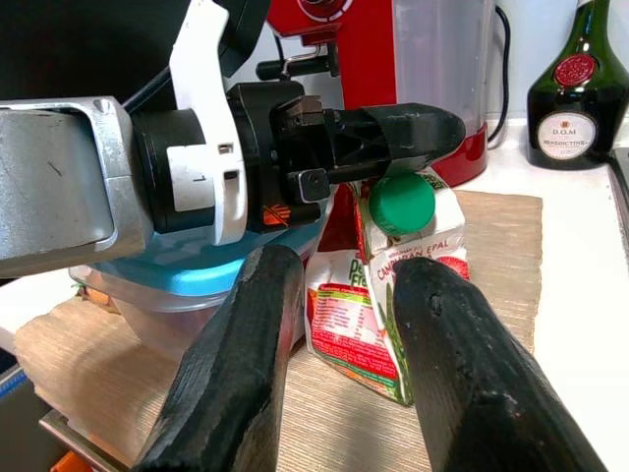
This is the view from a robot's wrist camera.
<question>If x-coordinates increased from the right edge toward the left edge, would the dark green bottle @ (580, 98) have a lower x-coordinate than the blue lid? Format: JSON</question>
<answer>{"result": "yes"}</answer>
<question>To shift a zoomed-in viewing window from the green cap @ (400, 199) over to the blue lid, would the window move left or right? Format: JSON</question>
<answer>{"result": "left"}</answer>
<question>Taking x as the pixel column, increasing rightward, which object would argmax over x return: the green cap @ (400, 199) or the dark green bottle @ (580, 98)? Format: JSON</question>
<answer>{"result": "the dark green bottle"}</answer>
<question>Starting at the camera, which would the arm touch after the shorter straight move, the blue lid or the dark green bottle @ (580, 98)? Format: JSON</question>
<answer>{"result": "the blue lid"}</answer>
